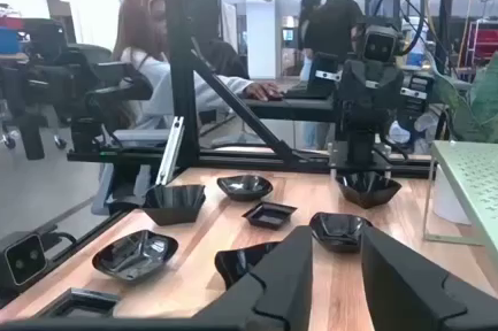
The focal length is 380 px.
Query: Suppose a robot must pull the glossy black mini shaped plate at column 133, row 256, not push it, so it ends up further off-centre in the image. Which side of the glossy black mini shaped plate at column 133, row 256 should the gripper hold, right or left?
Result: Left
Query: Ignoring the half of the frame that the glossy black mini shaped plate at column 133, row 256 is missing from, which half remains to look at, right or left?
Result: Left
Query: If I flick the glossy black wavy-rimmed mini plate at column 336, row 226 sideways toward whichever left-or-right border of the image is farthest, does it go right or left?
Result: Left
